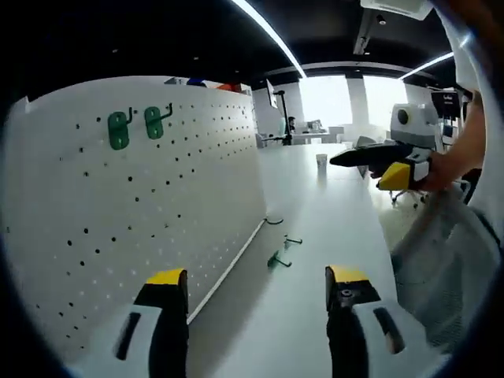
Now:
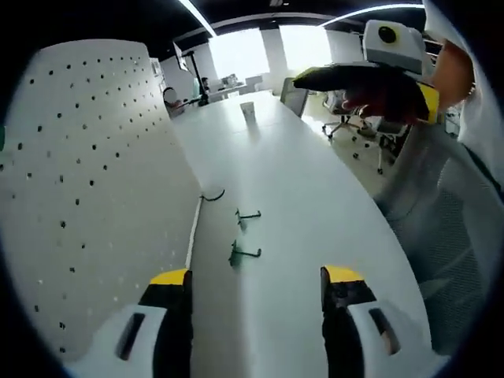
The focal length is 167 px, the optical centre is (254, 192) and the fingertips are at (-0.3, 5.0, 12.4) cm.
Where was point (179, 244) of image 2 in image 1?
[234, 246]
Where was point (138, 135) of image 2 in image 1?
[229, 154]
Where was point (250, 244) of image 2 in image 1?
[286, 258]
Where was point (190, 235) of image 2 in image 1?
[246, 243]
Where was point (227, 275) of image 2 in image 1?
[262, 271]
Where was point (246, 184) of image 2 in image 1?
[301, 220]
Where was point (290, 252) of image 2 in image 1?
[311, 270]
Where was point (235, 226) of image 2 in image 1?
[281, 243]
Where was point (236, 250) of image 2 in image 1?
[275, 257]
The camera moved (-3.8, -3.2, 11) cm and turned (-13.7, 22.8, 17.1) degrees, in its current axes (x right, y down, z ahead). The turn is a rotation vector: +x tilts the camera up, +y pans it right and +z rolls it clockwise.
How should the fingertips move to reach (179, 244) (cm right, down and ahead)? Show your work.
Match in image 1: (234, 246)
Lens distortion: too large to triangulate
Depth ≈ 24.4 cm
Right of the camera ≈ -12.2 cm
Down from the camera ≈ 8.5 cm
Offset = (right, down, depth) − fingertips = (-12.2, 8.5, 24.4) − (-0.3, 5.0, 12.4) = (-11.9, 3.5, 12.0) cm
Between the fingers? no
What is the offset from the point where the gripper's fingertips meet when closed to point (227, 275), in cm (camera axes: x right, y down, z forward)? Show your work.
Match in image 1: (262, 271)
Lens distortion: small
With the camera's turn undone = (262, 271) rotated by (13.7, -22.8, -17.1) degrees = (213, 233)
Parallax in y = 233 − 275 = -42 px
Pixels from centre = 233 − 192 = 41 px
Depth = (focal length × move down − pixels from centre × move ahead) / parallax = (167 × (-3.2) − 41 × 11) / (-42) = (-534.4 − 451) / (-42) = -985.4 / (-42) = 23.5 cm
Right of the camera ≈ -4.3 cm
Down from the camera ≈ 12.9 cm
Offset = (right, down, depth) − fingertips = (-4.3, 12.9, 23.5) − (-0.3, 5.0, 12.4) = (-4.0, 7.9, 11.1) cm
Between the fingers? no
